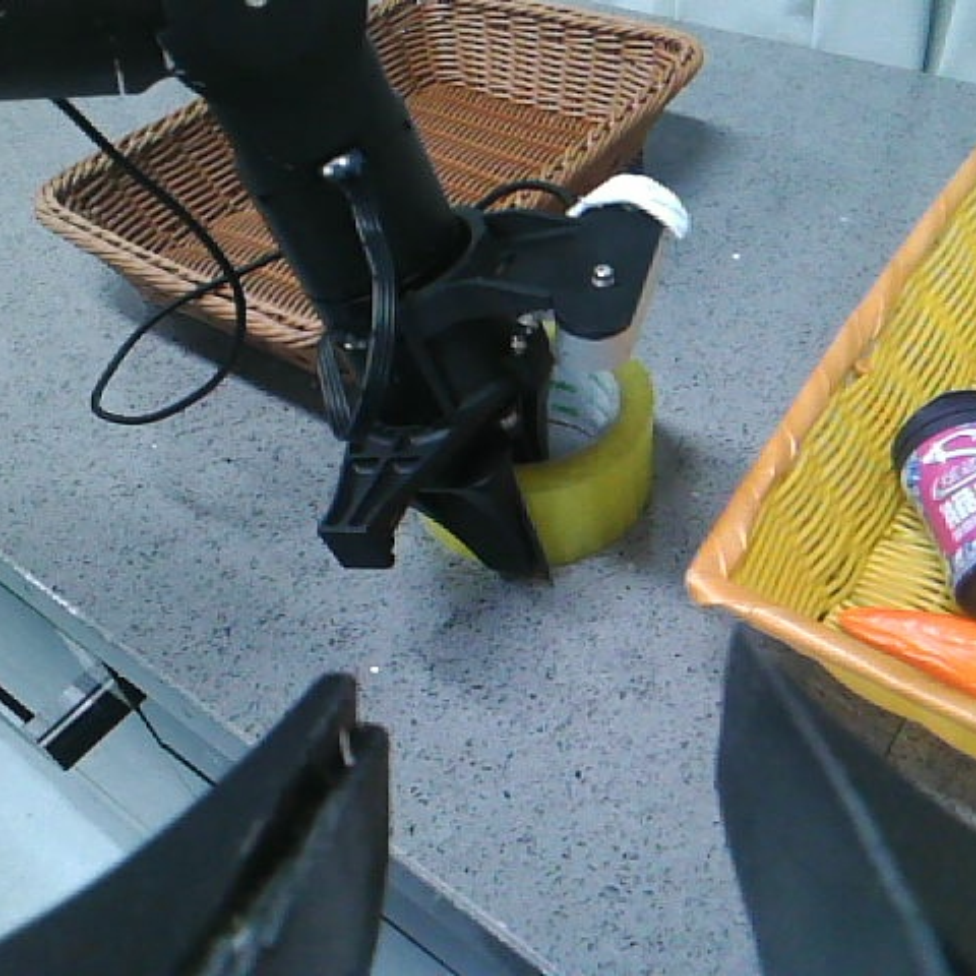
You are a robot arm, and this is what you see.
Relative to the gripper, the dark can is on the right.
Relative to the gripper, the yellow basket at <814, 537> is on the right.
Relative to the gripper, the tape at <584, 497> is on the right.
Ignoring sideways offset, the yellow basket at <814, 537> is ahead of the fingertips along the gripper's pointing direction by 24.5cm.
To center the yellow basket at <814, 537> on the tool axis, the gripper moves 10.3cm to the right and 8.7cm down.
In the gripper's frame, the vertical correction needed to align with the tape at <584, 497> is 7.9cm down.
